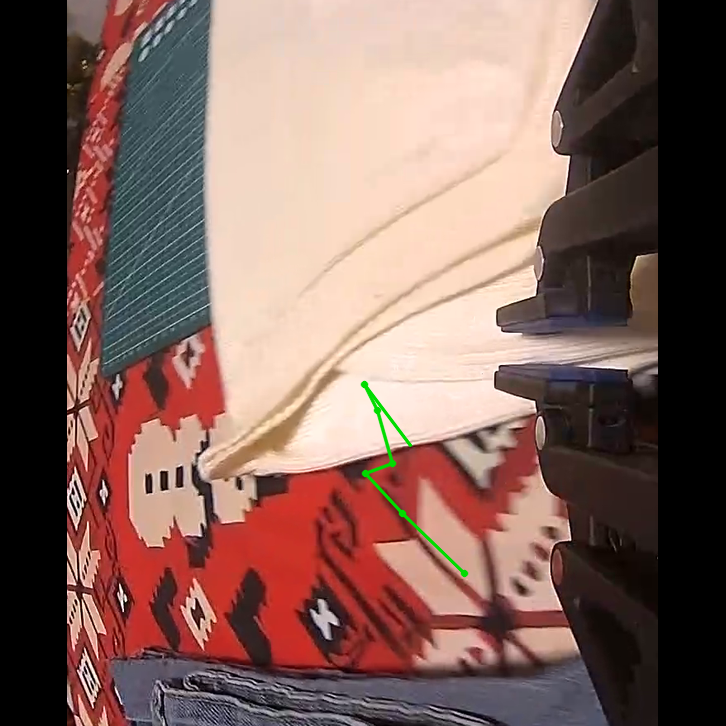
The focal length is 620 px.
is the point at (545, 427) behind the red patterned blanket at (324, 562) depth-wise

no

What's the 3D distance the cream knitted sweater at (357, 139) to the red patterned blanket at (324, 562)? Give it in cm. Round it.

16

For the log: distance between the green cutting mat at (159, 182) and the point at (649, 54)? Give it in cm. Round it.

35

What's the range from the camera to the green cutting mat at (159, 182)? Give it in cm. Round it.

36

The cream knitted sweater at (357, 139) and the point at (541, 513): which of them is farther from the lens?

cream knitted sweater at (357, 139)

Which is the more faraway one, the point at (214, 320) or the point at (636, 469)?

point at (214, 320)

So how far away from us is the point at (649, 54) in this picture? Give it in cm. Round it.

6

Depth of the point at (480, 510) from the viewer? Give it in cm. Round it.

18

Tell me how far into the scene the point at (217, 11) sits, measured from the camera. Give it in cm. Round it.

33

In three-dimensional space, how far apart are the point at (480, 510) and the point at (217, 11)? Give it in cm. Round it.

33

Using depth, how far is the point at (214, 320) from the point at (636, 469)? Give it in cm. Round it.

22

